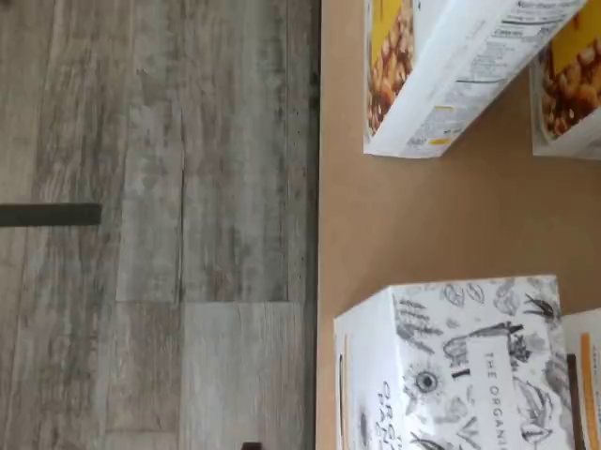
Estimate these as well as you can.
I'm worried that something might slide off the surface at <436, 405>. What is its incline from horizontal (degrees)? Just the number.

8

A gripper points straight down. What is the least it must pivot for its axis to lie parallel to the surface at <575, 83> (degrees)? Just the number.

0

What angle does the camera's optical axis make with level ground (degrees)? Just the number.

76

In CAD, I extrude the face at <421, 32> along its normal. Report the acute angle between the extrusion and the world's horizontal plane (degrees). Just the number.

2

